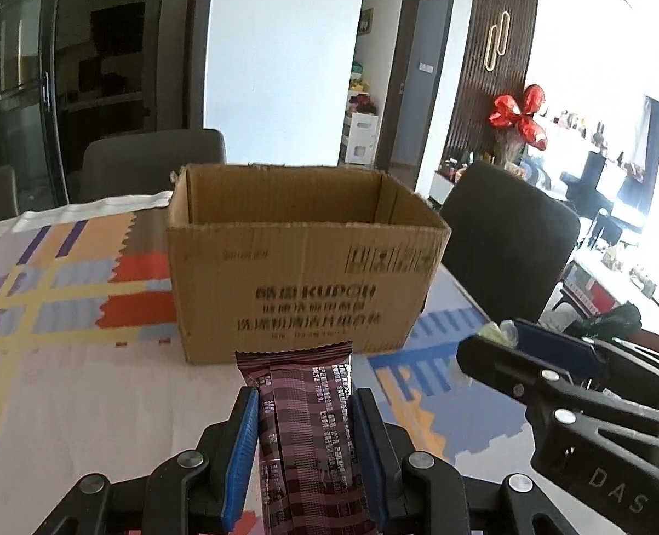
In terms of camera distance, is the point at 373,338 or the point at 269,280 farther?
the point at 373,338

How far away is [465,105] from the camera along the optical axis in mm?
2247

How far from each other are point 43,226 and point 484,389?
78.8 cm

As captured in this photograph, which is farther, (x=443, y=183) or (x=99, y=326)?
(x=443, y=183)

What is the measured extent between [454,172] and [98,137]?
3196 mm

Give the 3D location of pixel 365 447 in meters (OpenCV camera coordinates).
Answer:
(0.011, 0.051, 0.086)

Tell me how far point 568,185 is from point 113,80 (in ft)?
16.174

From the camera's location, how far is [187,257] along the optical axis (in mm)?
228

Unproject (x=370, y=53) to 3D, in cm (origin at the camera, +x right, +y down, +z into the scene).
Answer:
(52.4, -255.7, 340.9)

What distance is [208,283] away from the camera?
0.805 ft

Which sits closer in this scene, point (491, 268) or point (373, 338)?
point (373, 338)

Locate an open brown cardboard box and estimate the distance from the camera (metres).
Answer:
(303,268), 0.260 metres

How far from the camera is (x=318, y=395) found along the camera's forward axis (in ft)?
0.379

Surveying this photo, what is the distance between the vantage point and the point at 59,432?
7.85 inches

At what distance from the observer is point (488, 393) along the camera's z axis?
323 millimetres

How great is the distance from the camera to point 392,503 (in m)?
0.062

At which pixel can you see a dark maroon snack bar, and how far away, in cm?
(309, 465), 9.7 cm

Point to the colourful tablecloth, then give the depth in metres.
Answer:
(62, 378), 0.246 metres

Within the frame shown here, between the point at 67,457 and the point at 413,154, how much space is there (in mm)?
3696

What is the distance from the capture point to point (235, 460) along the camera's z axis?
73 millimetres
